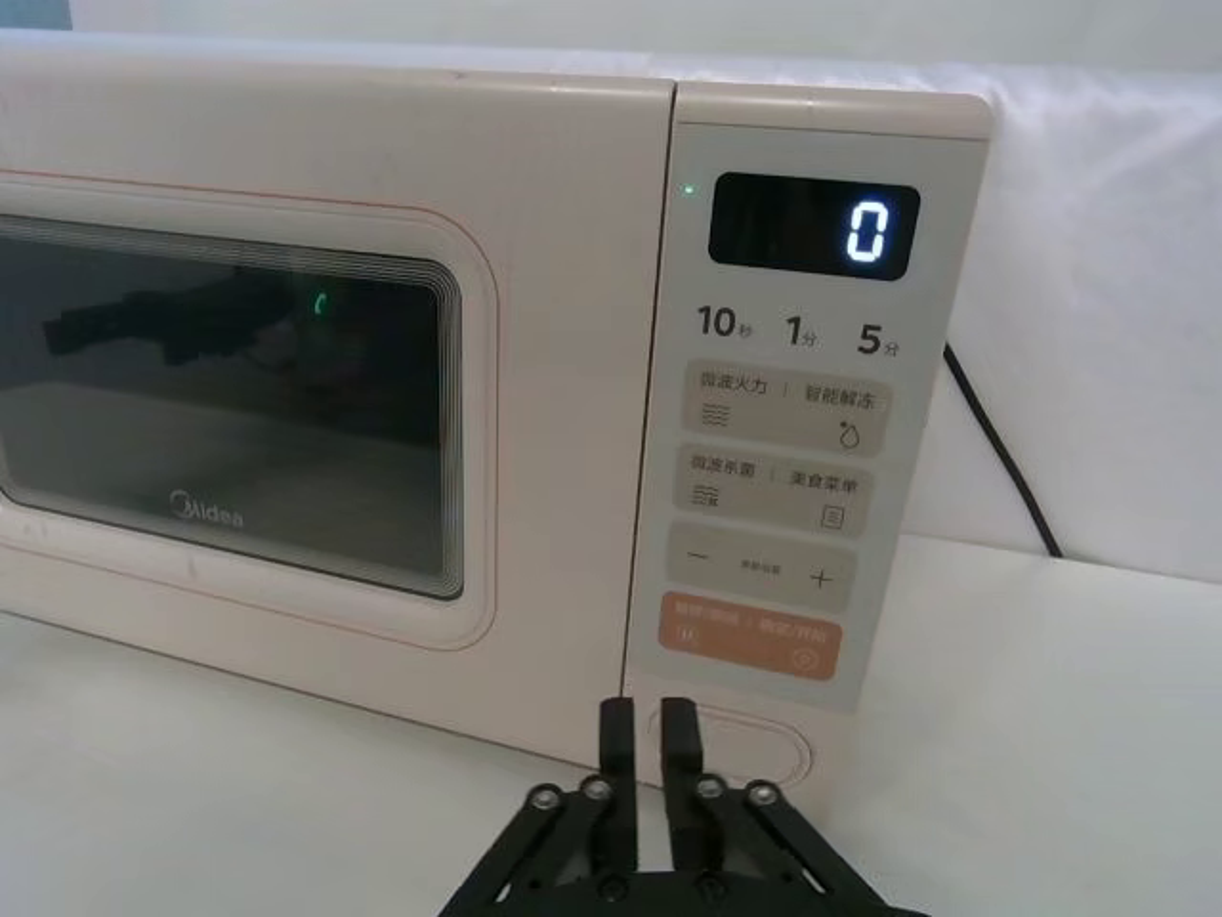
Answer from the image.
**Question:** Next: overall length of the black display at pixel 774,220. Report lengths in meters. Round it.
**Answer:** About 0.05 meters

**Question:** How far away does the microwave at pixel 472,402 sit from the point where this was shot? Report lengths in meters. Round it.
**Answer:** About 0.25 meters

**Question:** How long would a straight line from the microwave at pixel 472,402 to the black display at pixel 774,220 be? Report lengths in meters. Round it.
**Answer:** About 0.11 meters

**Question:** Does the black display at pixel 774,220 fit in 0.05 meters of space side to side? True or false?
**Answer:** True

